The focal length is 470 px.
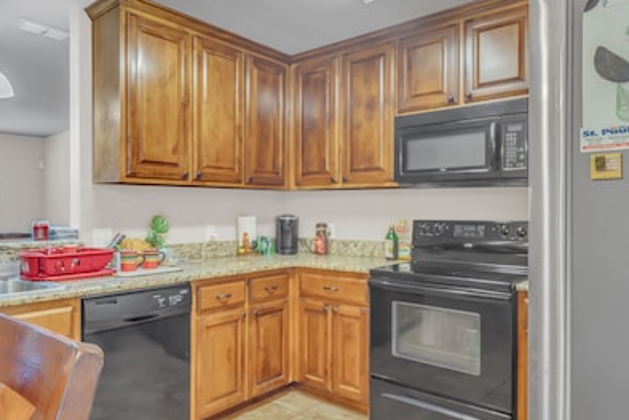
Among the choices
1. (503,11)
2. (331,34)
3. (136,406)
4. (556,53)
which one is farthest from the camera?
(331,34)

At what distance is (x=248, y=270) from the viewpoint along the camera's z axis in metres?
2.70

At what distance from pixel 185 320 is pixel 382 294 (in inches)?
41.6

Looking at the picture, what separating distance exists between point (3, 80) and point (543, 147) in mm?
3156

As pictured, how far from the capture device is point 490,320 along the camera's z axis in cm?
226

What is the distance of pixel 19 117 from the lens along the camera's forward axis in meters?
6.05

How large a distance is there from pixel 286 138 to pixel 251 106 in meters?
0.40

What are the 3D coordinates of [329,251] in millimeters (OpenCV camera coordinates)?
(102, 312, 3576)

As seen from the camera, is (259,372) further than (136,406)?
Yes

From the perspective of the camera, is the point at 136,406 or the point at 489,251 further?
the point at 489,251

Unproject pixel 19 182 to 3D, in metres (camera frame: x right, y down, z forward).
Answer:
(-5.06, -0.47, 7.57)

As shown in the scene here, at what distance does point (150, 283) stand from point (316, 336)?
119cm

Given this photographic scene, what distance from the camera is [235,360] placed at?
106 inches

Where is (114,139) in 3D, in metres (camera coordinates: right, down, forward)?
(-1.09, -0.38, 2.45)

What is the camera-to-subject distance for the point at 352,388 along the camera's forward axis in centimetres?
281

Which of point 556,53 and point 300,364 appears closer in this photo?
point 556,53

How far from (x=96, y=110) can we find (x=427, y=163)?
1.92m

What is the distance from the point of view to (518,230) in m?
2.76

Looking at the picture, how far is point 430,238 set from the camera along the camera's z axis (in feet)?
9.95

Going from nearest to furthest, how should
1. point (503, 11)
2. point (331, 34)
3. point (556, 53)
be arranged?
point (556, 53) < point (503, 11) < point (331, 34)

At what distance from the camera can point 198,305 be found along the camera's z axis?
246 cm

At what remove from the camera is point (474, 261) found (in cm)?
282

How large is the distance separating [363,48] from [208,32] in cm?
102
